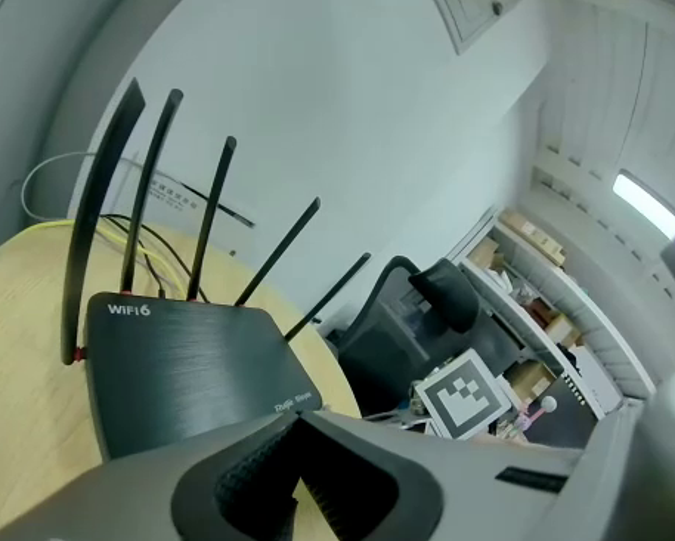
Of the two, the point at (163, 284) and the router @ (186, 364), the farther is the point at (163, 284).
The point at (344, 343) lies at roughly 86.4 cm from the camera.
The camera is separated from the point at (380, 441) by 6.6 cm.
The point at (405, 240) appears at a camera distance of 106.7 cm.
In this image, the depth of the point at (241, 124) is roughly 39.3 cm.
The distance separating the point at (344, 343) and the router @ (186, 364) is roughly 75.3 cm.
The difference in camera distance, the point at (486, 234) minus the point at (418, 195), is 96.8 cm.
